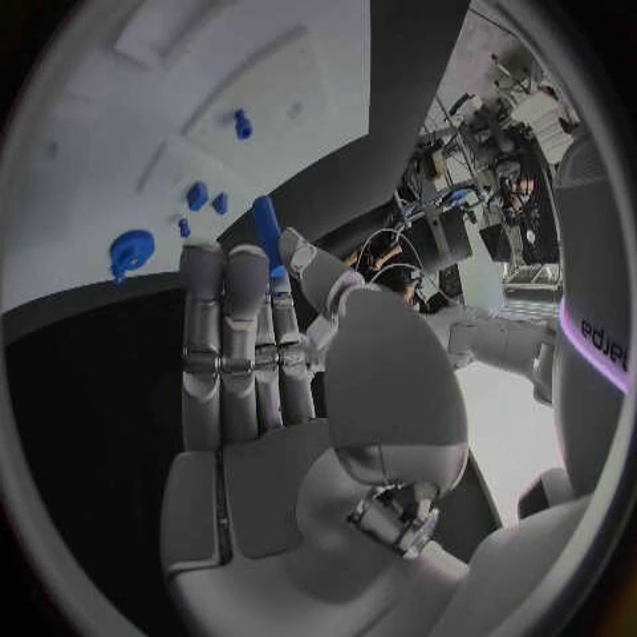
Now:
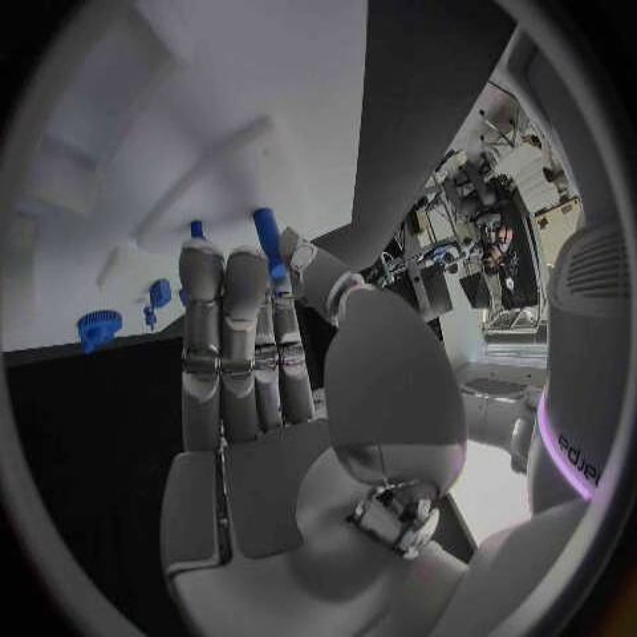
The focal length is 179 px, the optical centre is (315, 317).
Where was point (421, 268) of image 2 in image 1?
[439, 213]
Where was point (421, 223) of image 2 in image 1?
[437, 167]
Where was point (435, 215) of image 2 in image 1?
[454, 162]
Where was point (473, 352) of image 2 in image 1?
[493, 302]
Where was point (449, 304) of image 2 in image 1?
[469, 250]
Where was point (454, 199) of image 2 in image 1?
[472, 145]
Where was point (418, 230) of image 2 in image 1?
[435, 174]
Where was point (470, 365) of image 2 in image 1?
[490, 315]
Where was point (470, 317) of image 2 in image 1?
[490, 266]
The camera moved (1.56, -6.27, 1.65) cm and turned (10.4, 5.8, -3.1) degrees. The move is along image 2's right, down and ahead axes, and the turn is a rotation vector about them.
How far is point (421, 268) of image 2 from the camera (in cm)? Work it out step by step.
In image 1: (439, 213)
Lens distortion: too large to triangulate
Depth ≈ 112.0 cm
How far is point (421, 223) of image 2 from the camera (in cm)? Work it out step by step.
In image 1: (437, 167)
Lens distortion: too large to triangulate
Depth ≈ 107.4 cm
